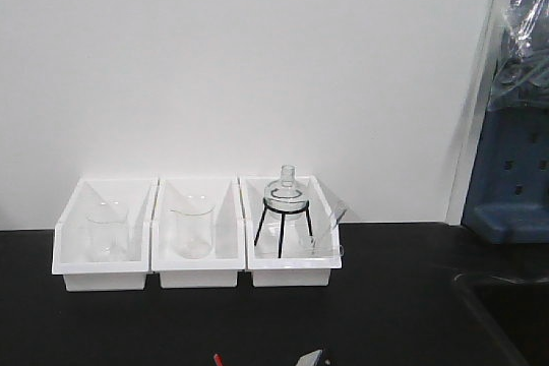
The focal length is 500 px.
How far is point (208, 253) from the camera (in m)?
0.94
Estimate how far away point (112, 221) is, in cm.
100.5
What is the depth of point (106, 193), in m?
0.99
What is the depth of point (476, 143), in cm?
97.8
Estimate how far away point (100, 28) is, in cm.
88.1
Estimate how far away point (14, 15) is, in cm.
87.0
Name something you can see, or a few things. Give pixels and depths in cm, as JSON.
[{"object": "black wire tripod stand", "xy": [282, 222], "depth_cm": 101.9}, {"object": "round glass flask", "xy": [288, 193], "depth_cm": 89.2}, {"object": "blue plastic rack", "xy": [506, 202], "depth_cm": 101.3}, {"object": "small glass tube", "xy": [333, 224], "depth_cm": 83.6}, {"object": "clear plastic bag", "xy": [522, 80], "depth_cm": 85.0}]
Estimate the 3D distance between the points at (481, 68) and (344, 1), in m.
0.29
